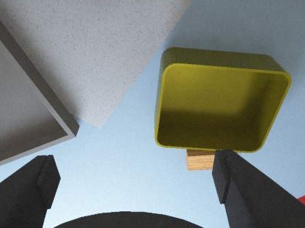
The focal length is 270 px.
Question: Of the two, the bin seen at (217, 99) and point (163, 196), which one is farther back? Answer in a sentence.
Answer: In terms of distance to the camera, between the bin seen at (217, 99) and point (163, 196) the larger belongs to point (163, 196).

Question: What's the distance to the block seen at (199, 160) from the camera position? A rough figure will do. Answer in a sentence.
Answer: The range from the camera to the block seen at (199, 160) is 42 centimetres.

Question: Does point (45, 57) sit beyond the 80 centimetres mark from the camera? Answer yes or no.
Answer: no

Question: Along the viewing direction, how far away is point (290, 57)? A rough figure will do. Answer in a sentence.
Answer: The distance from the camera to point (290, 57) comes out to 35 centimetres.

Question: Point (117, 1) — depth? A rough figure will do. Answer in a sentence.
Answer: The range from the camera to point (117, 1) is 31 centimetres.

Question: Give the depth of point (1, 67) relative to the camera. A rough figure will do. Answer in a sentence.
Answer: In camera coordinates, point (1, 67) has a depth of 35 centimetres.

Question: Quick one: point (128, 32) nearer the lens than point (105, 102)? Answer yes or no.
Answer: yes

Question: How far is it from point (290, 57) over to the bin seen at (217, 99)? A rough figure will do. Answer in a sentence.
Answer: Measured in 3D, the distance from point (290, 57) to the bin seen at (217, 99) is 10 centimetres.

